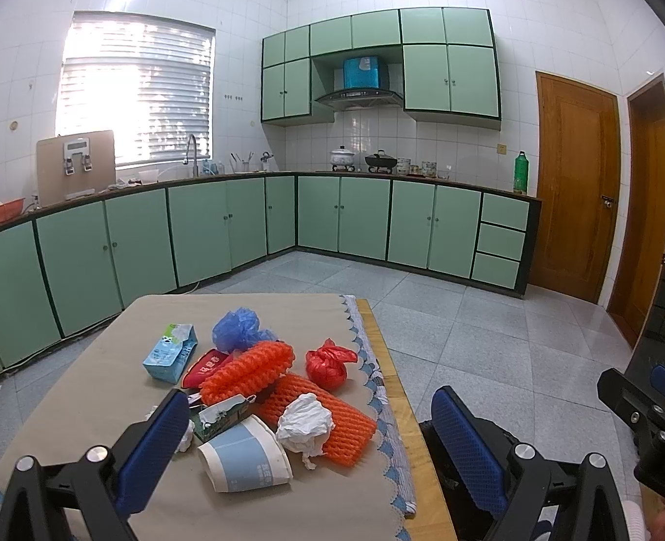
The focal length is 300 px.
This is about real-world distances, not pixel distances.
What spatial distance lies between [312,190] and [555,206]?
87.49 inches

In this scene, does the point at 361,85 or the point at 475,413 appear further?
the point at 361,85

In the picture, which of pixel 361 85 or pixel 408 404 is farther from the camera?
pixel 361 85

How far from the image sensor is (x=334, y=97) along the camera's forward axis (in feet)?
7.718

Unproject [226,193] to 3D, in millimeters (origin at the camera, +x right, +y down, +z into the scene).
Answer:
(-758, -576, 2024)

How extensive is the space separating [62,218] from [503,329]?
251.8 cm

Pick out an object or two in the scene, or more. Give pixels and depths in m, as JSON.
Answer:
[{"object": "tipped blue-and-white paper cup", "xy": [244, 462], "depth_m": 0.216}, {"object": "cloth-covered bench", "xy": [262, 517], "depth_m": 0.195}]

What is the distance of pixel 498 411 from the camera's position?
929 millimetres

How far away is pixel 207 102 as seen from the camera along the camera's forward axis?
2.213 meters

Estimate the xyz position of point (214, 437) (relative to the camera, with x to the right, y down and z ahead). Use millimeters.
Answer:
(-115, 163, 243)

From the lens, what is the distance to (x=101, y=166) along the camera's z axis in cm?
132.9

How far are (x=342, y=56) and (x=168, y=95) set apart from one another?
61.84 inches

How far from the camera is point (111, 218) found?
1.314 metres

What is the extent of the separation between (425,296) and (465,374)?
0.839 metres

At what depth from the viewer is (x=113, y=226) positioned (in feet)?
4.392

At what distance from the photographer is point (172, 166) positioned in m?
1.952

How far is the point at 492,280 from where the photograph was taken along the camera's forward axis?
2049 mm

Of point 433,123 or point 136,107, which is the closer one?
point 136,107
